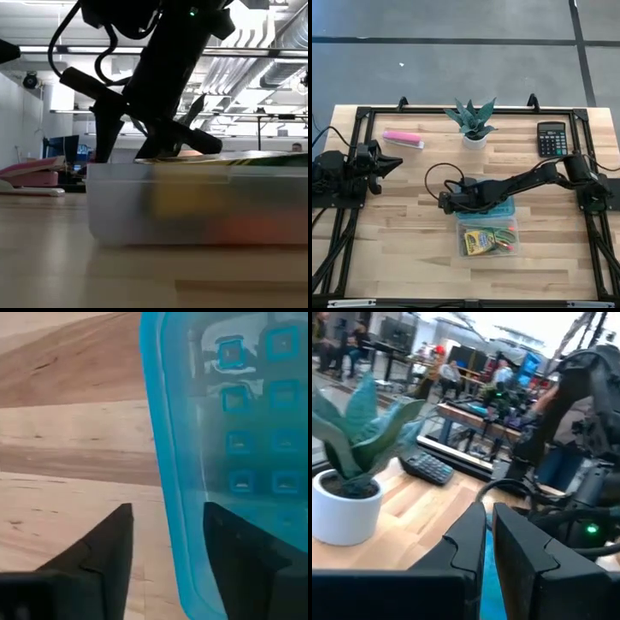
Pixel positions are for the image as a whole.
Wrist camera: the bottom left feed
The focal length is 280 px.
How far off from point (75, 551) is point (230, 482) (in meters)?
0.08

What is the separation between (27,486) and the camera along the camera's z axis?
0.18 m

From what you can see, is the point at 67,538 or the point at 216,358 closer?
the point at 216,358

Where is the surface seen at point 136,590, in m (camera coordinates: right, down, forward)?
(-0.010, 0.073, 0.161)

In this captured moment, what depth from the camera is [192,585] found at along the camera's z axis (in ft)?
0.47

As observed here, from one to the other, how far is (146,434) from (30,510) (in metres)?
0.10

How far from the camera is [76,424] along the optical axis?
0.16 m

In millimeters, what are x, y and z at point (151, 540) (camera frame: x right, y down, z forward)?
(-1, 41, 151)

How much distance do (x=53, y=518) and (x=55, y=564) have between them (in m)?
0.13

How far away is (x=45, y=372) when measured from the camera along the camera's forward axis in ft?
0.53

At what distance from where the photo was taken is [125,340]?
0.14m

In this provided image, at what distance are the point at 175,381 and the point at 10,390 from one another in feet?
0.37

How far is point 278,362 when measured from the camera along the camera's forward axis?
111 mm

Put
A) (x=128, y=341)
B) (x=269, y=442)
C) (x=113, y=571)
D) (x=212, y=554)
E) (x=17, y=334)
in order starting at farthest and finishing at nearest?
1. (x=17, y=334)
2. (x=128, y=341)
3. (x=269, y=442)
4. (x=212, y=554)
5. (x=113, y=571)

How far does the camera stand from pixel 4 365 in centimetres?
17.4

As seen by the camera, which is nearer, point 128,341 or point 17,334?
point 128,341

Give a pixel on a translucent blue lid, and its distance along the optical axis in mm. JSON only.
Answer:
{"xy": [294, 440], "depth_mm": 113}

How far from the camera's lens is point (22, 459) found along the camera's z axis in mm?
182
